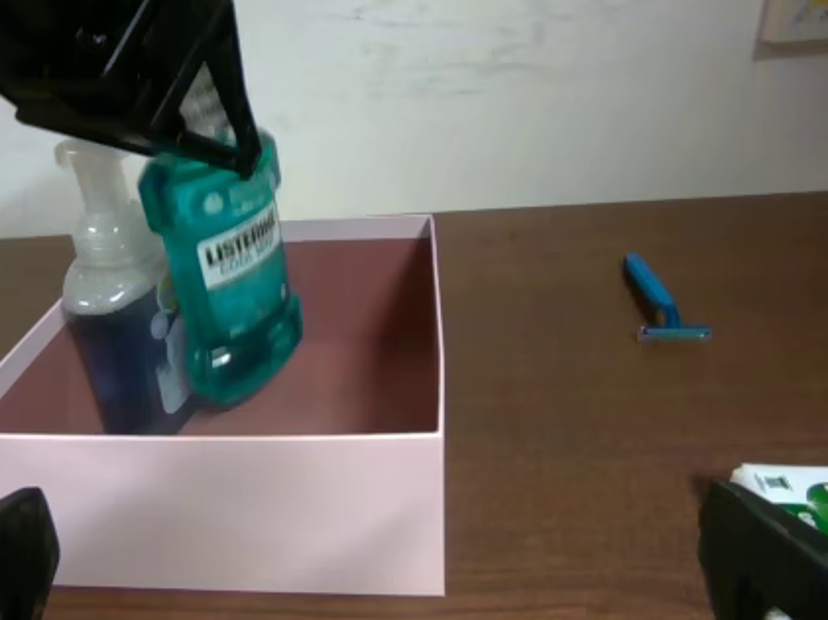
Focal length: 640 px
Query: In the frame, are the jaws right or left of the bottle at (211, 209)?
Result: right
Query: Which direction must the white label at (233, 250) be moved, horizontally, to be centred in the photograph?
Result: right
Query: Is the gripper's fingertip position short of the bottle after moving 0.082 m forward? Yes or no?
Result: yes
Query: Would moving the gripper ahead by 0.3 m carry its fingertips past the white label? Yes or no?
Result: yes
